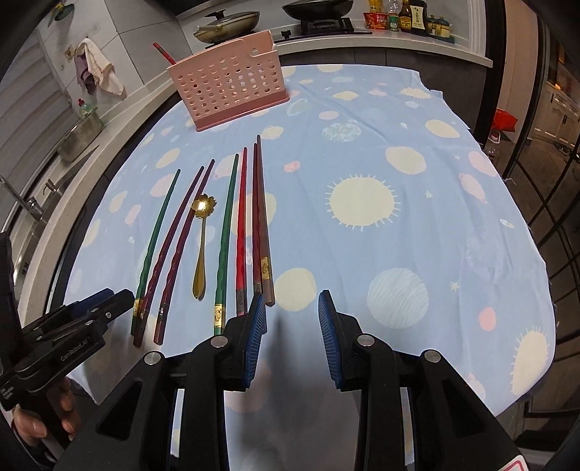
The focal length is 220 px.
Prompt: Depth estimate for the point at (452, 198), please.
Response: 18.1 cm

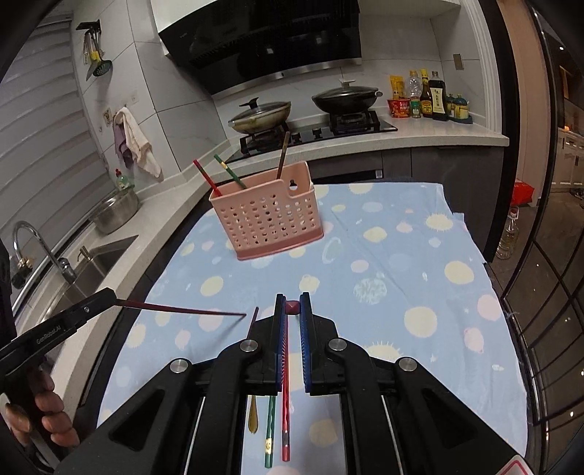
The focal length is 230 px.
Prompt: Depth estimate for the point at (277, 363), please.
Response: 6.9 cm

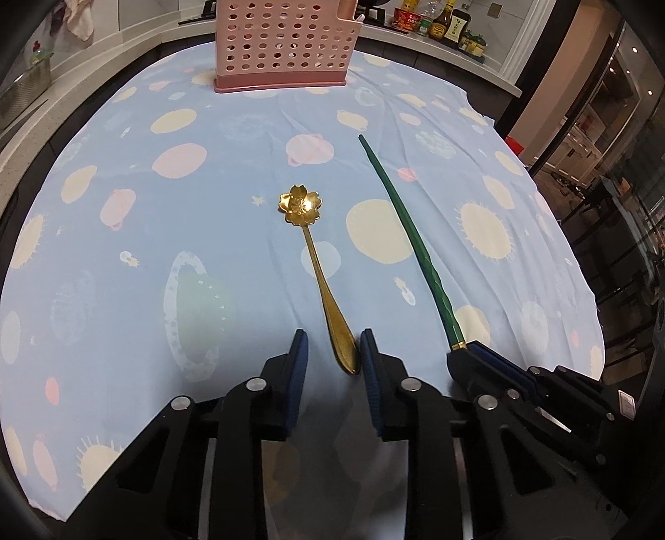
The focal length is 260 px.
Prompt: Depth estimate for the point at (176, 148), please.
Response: 17.6 cm

